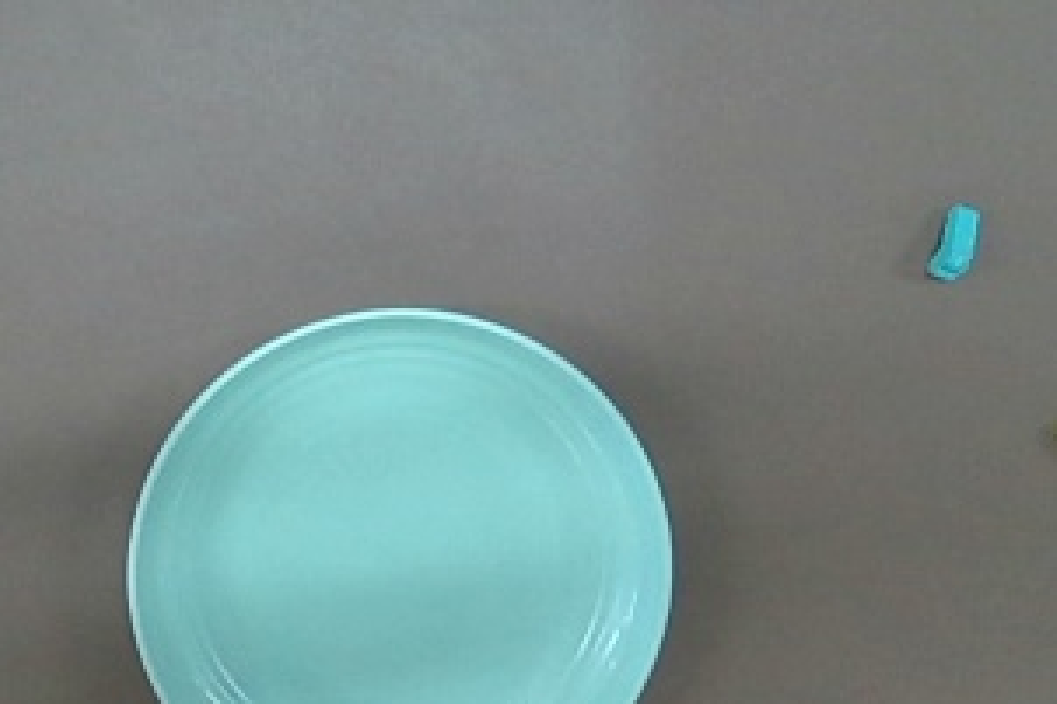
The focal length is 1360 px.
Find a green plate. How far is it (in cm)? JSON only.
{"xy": [400, 558], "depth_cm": 50.9}
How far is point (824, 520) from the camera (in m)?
0.516
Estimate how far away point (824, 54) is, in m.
0.488
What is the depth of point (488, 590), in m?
0.512
